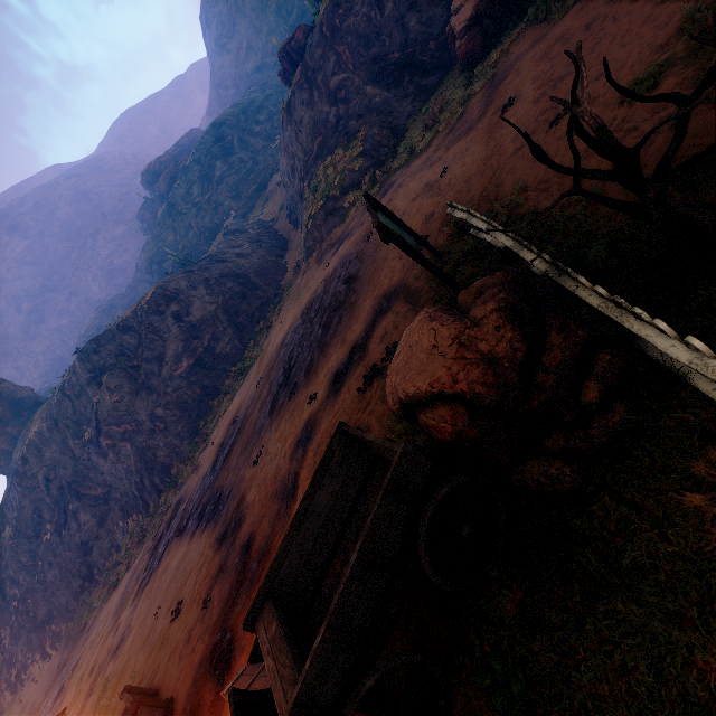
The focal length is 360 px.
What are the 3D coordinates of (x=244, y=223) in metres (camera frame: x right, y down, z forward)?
(-15.25, -18.11, 48.09)

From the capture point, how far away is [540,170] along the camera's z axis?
7043 mm

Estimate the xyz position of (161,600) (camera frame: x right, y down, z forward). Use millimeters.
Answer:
(-7682, 9477, 14008)

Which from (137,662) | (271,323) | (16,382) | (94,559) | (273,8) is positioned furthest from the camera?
(16,382)

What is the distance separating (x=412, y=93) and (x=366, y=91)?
3.43 meters

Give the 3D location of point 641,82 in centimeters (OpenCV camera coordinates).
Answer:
(462, -449, 583)

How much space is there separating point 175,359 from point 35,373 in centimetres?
6994

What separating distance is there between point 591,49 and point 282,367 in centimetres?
1463

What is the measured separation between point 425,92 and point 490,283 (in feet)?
70.9

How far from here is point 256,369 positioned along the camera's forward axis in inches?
897

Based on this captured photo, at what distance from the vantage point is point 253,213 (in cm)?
4981

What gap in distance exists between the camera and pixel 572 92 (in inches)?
123

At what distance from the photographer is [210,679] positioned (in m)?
7.73

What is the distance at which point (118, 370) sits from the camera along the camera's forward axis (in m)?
33.0

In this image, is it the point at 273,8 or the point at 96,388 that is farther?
the point at 273,8

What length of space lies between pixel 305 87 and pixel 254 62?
5364cm

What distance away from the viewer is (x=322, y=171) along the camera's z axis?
25.7 metres

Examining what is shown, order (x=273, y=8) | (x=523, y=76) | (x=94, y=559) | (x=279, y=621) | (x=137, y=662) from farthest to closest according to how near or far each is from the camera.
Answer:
(x=273, y=8) → (x=94, y=559) → (x=137, y=662) → (x=523, y=76) → (x=279, y=621)

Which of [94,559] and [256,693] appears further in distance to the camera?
[94,559]

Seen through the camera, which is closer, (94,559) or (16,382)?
(94,559)

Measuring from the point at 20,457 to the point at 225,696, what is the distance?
162ft

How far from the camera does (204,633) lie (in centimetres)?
921

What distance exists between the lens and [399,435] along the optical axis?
651cm
